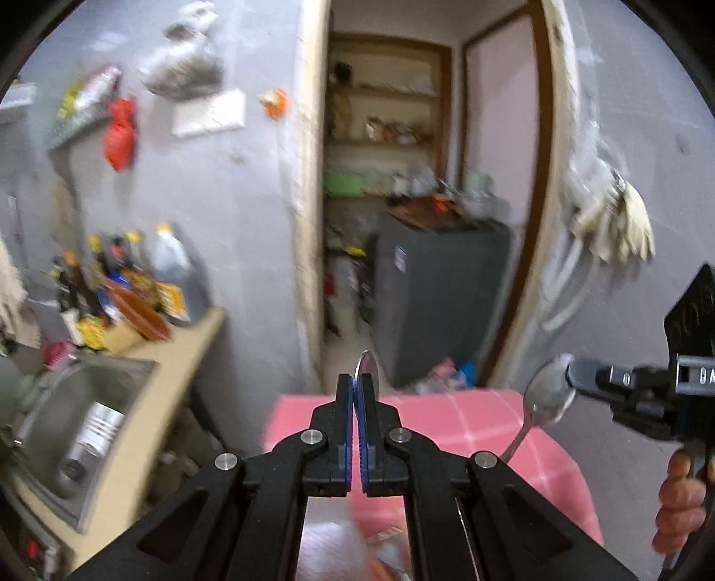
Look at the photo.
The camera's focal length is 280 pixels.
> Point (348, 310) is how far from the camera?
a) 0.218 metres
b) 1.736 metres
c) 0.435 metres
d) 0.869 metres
b)
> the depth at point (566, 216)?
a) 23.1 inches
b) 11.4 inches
a)
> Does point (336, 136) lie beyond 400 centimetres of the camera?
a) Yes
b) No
b)
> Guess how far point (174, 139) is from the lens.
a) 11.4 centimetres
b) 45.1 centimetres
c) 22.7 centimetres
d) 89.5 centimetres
b)
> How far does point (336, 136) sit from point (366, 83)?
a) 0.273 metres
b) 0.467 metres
b)
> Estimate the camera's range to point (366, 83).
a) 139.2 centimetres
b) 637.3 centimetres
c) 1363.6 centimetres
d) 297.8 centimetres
a)
